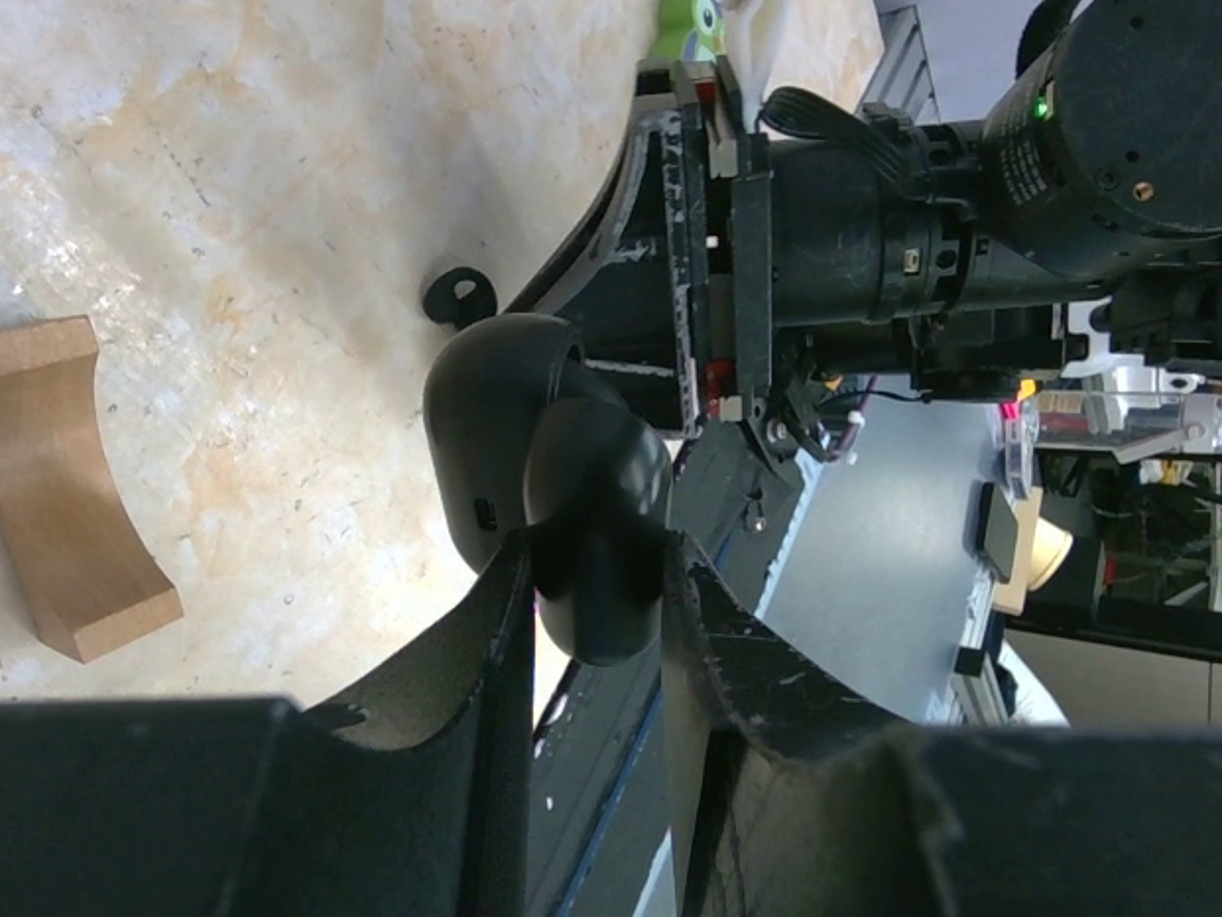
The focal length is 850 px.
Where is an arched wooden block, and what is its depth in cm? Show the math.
Pixel: (52, 485)
Edges: (8, 330), (111, 650)
Span in pixels = √((111 − 8)² + (650 − 330)²) = 336 px
Real span ≈ 7.4 cm
Distance = focal length × real span ÷ span in pixels = 850 × 7.4 ÷ 336 = 18.7 cm
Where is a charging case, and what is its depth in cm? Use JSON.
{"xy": [544, 457], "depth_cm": 12.5}
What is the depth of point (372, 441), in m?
0.28
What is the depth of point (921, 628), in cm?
75.0
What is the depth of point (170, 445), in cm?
22.8
